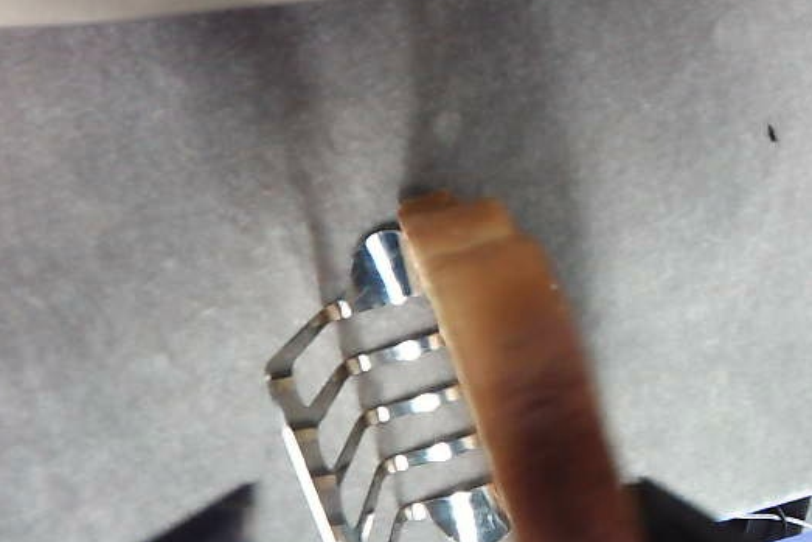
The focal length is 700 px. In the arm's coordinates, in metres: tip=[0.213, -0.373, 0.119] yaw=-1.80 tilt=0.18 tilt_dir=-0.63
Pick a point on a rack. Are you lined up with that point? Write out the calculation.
Rack: at (433, 452)
Going straight down, the gripper lands at: (422, 379)
Gap right in the image ≈ 0.003 m
Gap up in the image ≈ -0.026 m
Image right, in the arm's axes = (cos(yaw), sin(yaw)) = (cos(-1.80), sin(-1.80)) = (-0.227, -0.974)
Image up, in the arm's axes = (-sin(yaw), cos(yaw)) = (0.974, -0.227)
Move = gap right · image right + gap up · image up = 0.003 · (-0.227, -0.974) + (-0.026) · (0.974, -0.227) = (-0.026, 0.003) m
Goal = tip + move = (0.213, -0.373) + (-0.026, 0.003) = (0.187, -0.370) m
Length of the move = √((-0.026)² + 0.003²) = 0.026 m
Lined up (within 0.02 m)? 0.026 ≥ 0.02, so no
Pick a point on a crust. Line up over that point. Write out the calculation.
Crust: at (511, 375)
Going straight down, the gripper lands at: (422, 379)
Gap right in the image ≈ 0.007 m
Gap up in the image ≈ 0.030 m
Image right, in the arm's axes = (cos(yaw), sin(yaw)) = (cos(-1.80), sin(-1.80)) = (-0.227, -0.974)
Image up, in the arm's axes = (-sin(yaw), cos(yaw)) = (0.974, -0.227)
Move = gap right · image right + gap up · image up = 0.007 · (-0.227, -0.974) + 0.030 · (0.974, -0.227) = (0.028, -0.014) m
Goal = tip + move = (0.213, -0.373) + (0.028, -0.014) = (0.241, -0.387) m
Length of the move = √(0.028² + (-0.014)²) = 0.031 m
Lined up already (within 0.02 m)? 0.031 ≥ 0.02, so no
